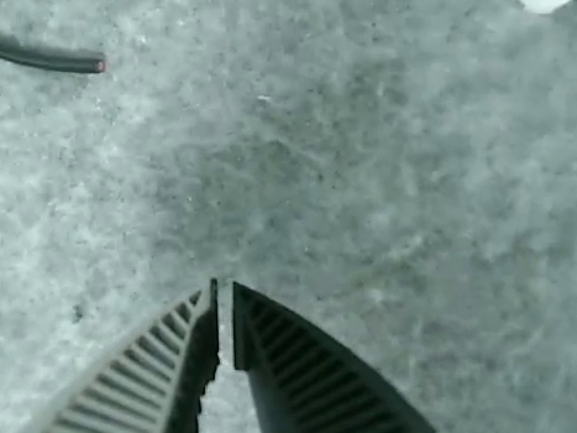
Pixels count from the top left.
How distant is pixel (374,25) from pixel (227,340), in mm?
70
Using depth, how far is pixel (147,201) from pixel (315,361), in mm?
48
Let me know the depth of pixel (315,361). Measure in mm.
96
Depth estimate for pixel (147,201), please. Measure in mm.
116
